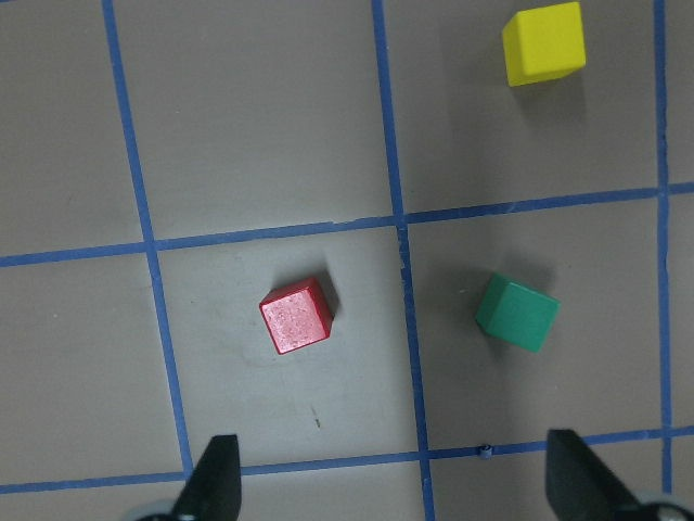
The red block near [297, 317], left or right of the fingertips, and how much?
60 millimetres left

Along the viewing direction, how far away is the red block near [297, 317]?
437 millimetres

